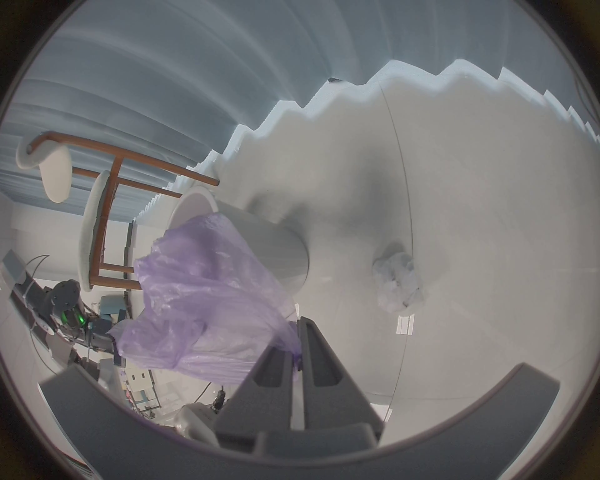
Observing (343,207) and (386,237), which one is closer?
(386,237)

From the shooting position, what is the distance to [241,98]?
0.376 metres

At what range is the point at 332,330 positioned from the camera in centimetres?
31.6

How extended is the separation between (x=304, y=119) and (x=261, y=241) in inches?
16.12

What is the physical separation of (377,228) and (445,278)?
15.7 cm

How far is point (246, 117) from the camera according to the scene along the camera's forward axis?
43.4 centimetres

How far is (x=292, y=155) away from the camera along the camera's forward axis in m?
0.418

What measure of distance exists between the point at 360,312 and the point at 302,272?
14.6 centimetres

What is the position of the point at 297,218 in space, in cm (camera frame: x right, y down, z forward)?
(-0.4, -5.7, 39.1)

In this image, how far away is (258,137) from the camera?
0.506 meters

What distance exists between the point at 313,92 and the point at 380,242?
44.4 centimetres

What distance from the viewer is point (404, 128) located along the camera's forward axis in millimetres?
270

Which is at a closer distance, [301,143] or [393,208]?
[393,208]

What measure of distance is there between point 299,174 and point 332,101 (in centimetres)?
24.9

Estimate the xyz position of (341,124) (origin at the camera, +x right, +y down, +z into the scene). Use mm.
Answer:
(108, -298, 350)

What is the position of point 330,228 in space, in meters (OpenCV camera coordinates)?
(0.068, -0.027, 0.345)

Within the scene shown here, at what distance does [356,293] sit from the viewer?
0.302 meters

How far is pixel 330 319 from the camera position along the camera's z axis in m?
0.322

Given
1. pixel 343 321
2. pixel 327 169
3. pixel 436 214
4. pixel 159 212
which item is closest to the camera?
pixel 436 214

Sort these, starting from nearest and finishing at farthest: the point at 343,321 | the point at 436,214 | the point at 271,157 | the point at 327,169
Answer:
the point at 436,214
the point at 343,321
the point at 327,169
the point at 271,157

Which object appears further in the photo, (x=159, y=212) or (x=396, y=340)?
(x=159, y=212)

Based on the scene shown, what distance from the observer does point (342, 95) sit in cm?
35.3

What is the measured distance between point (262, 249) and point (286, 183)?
0.826 feet
